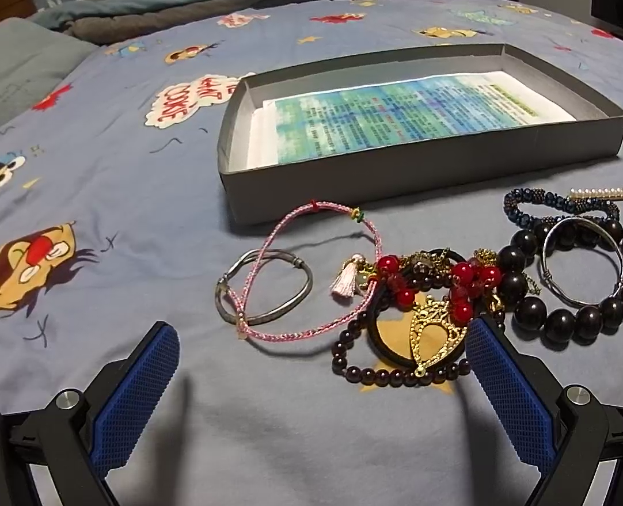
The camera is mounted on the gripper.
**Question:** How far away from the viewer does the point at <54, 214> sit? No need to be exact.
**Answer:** ~0.24 m

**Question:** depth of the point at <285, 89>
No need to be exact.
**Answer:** ~0.32 m

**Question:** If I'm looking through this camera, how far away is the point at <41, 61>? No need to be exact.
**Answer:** ~0.64 m

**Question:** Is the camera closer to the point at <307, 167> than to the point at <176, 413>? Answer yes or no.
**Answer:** No

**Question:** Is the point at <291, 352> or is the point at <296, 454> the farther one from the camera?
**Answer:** The point at <291, 352>

